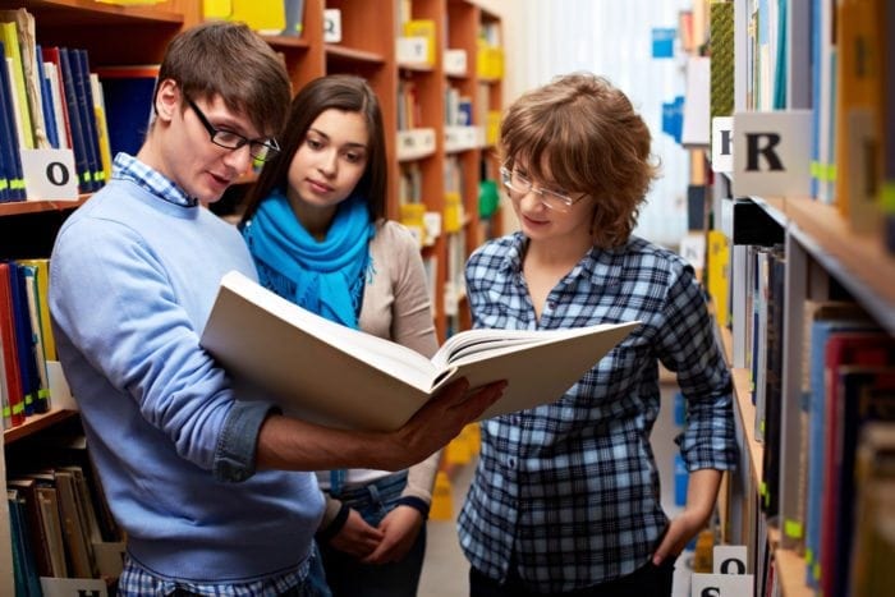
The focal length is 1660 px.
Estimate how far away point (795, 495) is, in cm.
176.3
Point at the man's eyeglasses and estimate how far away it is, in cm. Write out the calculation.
Position in the image: (237, 138)
Opposite edges: (187, 104), (274, 155)
Size in the image = √((274 - 187)² + (155 - 104)²) = 101 px
Actual size ≈ 13.5 cm
Distance = focal length × actual size / size in the image = 1660 × 13.5 / 101 = 221.9 cm
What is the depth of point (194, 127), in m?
2.168
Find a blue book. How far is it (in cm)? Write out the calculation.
Position in the image: (24, 339)
Opposite edges: (13, 261), (33, 413)
Size in the image = √((33 - 13)² + (413 - 261)²) = 153 px
Actual size ≈ 22.6 cm
Distance = focal length × actual size / size in the image = 1660 × 22.6 / 153 = 245.2 cm
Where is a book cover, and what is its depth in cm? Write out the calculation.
Position in the image: (381, 363)
Opposite edges: (201, 340), (638, 325)
Size in the image = √((638 - 201)² + (340 - 325)²) = 437 px
Actual size ≈ 52.3 cm
Distance = focal length × actual size / size in the image = 1660 × 52.3 / 437 = 198.7 cm
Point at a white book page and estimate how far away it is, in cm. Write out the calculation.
Position in the image: (339, 335)
Opposite edges: (224, 279), (431, 379)
Size in the image = √((431 - 224)² + (379 - 279)²) = 230 px
Actual size ≈ 27.4 cm
Distance = focal length × actual size / size in the image = 1660 × 27.4 / 230 = 197.8 cm
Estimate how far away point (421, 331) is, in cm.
271.1
